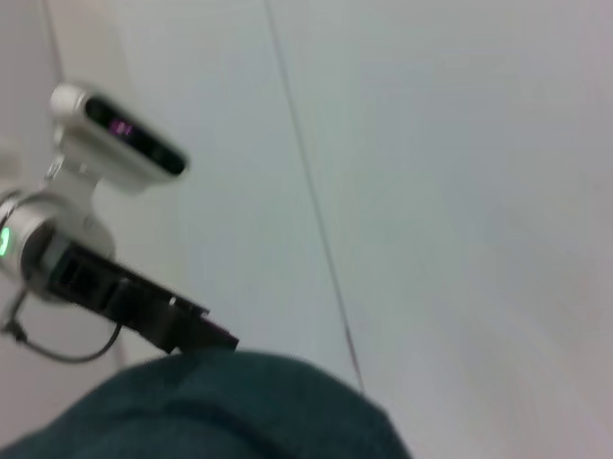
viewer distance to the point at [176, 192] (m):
1.068
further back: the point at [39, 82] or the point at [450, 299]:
point at [39, 82]
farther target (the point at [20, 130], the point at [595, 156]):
point at [20, 130]
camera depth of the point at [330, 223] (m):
0.769
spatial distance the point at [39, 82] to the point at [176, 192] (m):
0.565
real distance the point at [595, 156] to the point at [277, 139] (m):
0.405
